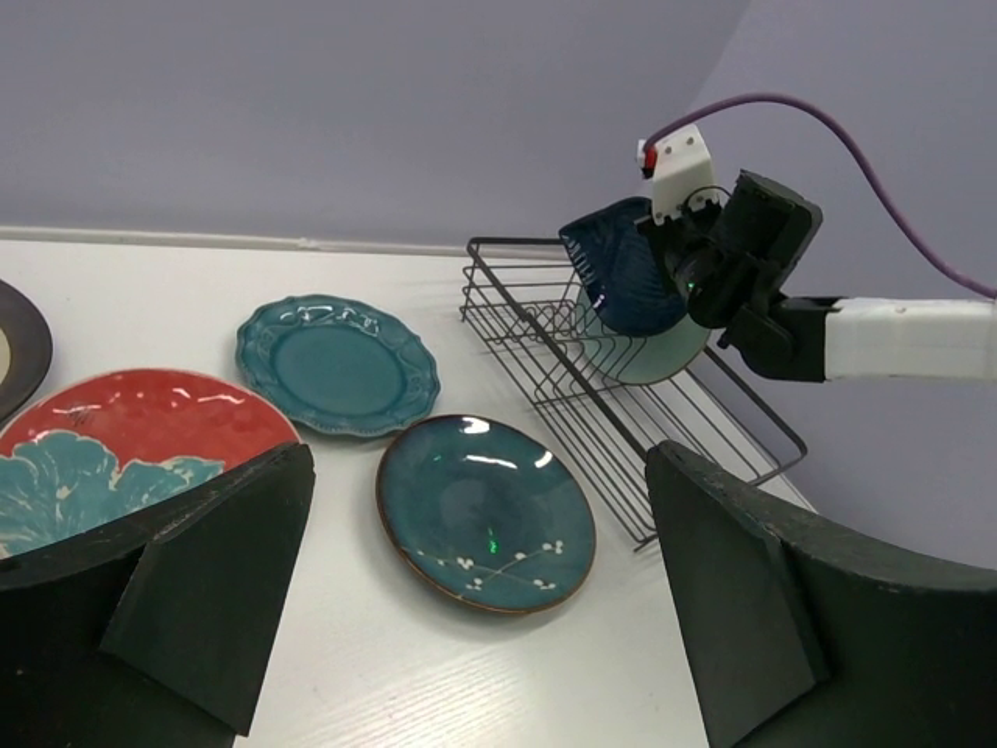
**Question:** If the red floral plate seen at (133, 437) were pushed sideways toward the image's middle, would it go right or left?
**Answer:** right

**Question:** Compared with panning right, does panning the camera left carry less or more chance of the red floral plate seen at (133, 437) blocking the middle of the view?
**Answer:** more

